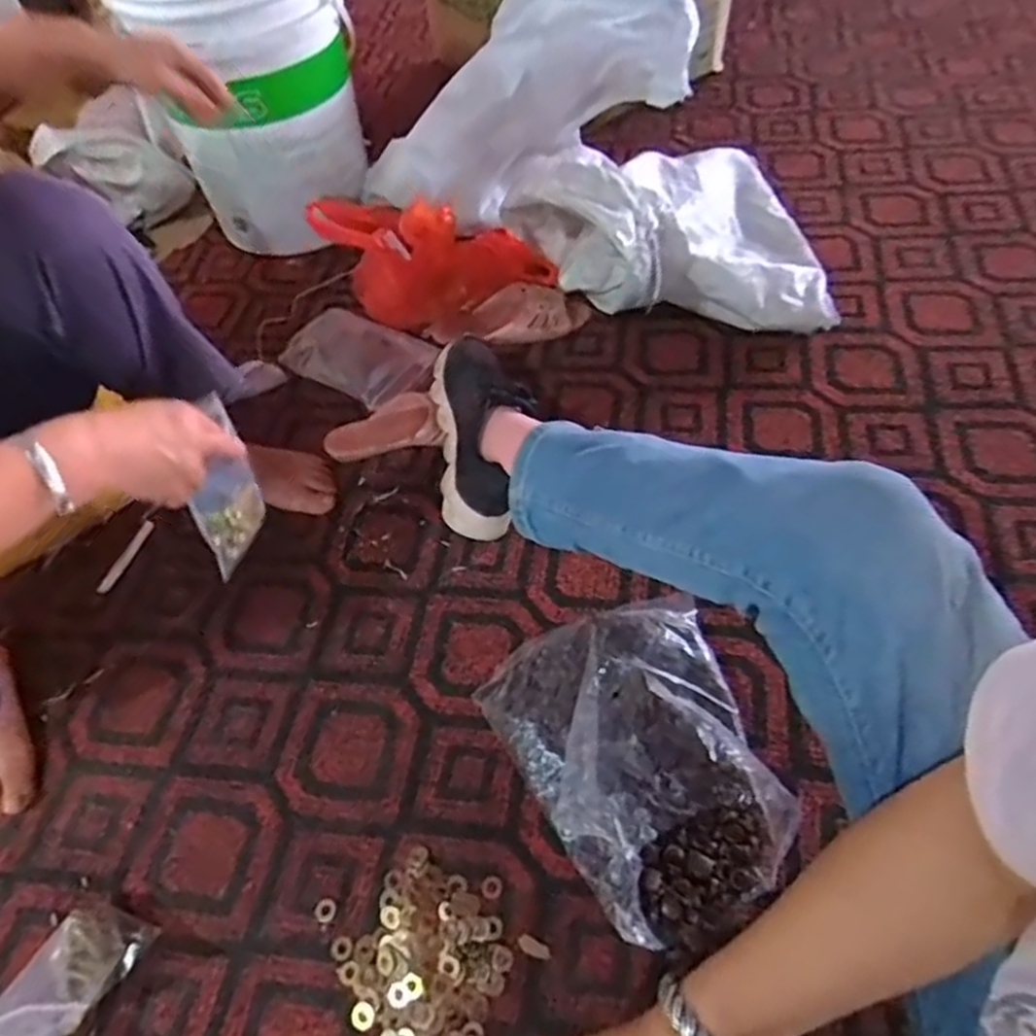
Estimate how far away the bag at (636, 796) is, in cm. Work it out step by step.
Endpoints: (566, 624), (742, 920)
Actual size ≈ 29.5 cm
Size in the image = √((742 - 566)² + (920 - 624)²) = 344 px
Focal length ≈ 710 px
Depth = focal length × actual size / size in the image = 710 × 29.5 / 344 = 60.9 cm
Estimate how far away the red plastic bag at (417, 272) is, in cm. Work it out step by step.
Endpoints: (307, 207), (556, 285)
Actual size ≈ 36.0 cm
Size in the image = √((556 - 307)² + (285 - 207)²) = 261 px
Depth = focal length × actual size / size in the image = 710 × 36.0 / 261 = 97.9 cm
